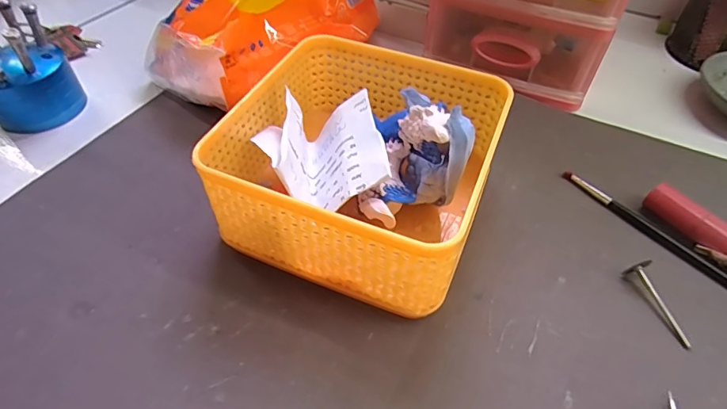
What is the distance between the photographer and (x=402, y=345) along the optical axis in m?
0.216

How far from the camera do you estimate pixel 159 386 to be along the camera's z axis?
201mm

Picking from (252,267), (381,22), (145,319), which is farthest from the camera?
(381,22)

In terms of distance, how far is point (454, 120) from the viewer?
0.210 metres

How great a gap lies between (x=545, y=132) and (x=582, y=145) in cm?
2.6

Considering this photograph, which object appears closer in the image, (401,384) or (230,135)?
(401,384)

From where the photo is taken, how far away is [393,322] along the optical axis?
0.735 ft

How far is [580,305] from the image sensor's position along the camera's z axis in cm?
23.1

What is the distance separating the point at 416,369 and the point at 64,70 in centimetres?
30.3

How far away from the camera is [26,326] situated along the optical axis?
21.8 centimetres

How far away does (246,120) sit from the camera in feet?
0.791

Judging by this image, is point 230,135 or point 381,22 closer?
point 230,135

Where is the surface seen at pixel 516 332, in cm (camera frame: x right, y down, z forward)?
(7.5, 6.2, 22.0)

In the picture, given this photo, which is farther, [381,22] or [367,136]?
[381,22]

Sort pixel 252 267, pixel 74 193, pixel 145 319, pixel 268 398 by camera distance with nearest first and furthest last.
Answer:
1. pixel 268 398
2. pixel 145 319
3. pixel 252 267
4. pixel 74 193

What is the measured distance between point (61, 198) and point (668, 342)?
34.0 cm

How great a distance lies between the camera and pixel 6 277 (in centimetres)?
23.1

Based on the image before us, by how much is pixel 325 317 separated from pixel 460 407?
0.075 meters

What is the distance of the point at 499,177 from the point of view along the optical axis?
29.0cm

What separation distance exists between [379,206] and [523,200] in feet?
0.356

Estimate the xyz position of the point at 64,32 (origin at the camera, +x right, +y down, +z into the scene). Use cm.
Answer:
(-25.7, -14.8, 38.8)

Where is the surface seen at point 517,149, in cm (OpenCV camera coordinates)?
(10.5, -3.7, 30.7)

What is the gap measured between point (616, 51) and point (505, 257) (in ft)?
0.849
